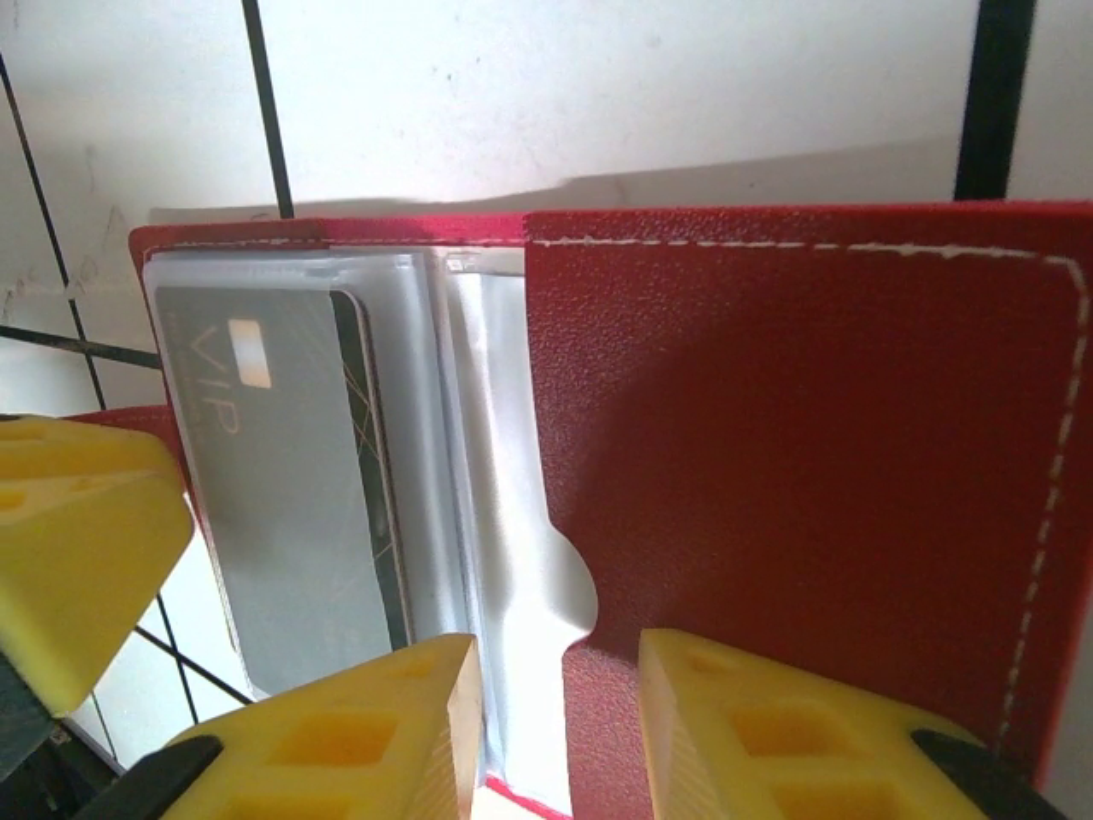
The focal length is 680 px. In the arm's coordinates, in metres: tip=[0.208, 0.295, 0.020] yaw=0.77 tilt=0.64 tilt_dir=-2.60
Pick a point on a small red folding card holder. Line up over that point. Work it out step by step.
Small red folding card holder: pixel (817, 419)
Spot straight below the gripper: (575, 652)
Error right in the image ≈ 0.028 m
Error up in the image ≈ 0.041 m
Image right, in the arm's axes = (cos(yaw), sin(yaw)) = (cos(0.77), sin(0.77)) = (0.718, 0.696)
Image up, in the arm's axes = (-sin(yaw), cos(yaw)) = (-0.696, 0.718)
Move = error right * image right + error up * image up = 0.028 * (0.718, 0.696) + 0.041 * (-0.696, 0.718) = (-0.008, 0.049) m
Goal = tip + move = (0.208, 0.295) + (-0.008, 0.049) = (0.200, 0.344) m
Distance to move = sqrt((-0.008)^2 + 0.049^2) = 0.050 m
Lined up before the move (within 0.02 m)? 0.050 >= 0.02, so no
